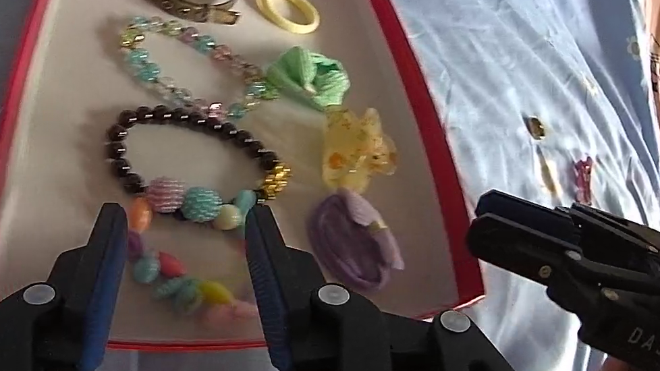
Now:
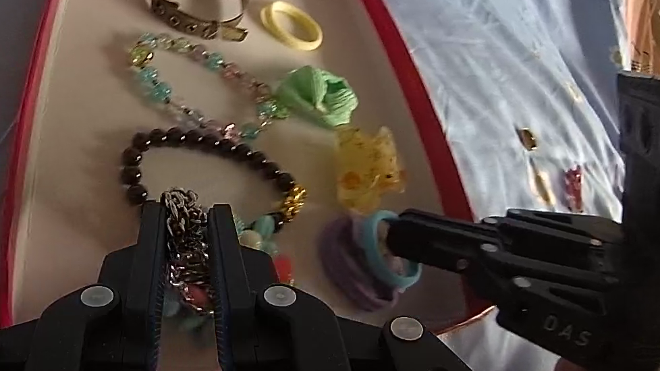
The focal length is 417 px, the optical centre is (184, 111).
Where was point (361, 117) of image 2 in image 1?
[353, 98]
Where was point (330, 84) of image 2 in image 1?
[321, 66]
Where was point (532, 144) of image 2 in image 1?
[541, 132]
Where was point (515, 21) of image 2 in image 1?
[529, 8]
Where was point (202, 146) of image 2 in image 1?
[187, 123]
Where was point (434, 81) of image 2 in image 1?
[438, 66]
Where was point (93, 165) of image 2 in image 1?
[79, 140]
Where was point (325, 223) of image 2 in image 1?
[309, 202]
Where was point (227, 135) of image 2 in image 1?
[212, 113]
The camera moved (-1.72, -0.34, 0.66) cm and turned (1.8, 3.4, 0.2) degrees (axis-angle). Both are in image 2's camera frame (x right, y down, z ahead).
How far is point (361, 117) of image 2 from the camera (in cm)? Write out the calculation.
Match in image 1: (353, 98)
Lens distortion: too large to triangulate
Depth by eye ≈ 22.1 cm
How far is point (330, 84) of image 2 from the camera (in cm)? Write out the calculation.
Match in image 1: (321, 66)
Lens distortion: small
Without the rotation = (321, 66) rotated by (-1.8, -3.4, -0.2) degrees = (294, 79)
Shift in x = 294 - 330 = -36 px
Pixels from centre = 294 - 184 = 110 px
Depth = (focal length × move right - pixels from centre × move ahead) / shift = (417 × (-1.72) - 110 × 0.66) / (-36) = (-717.24 - 72.6) / (-36) = -789.84 / (-36) = 21.9 cm
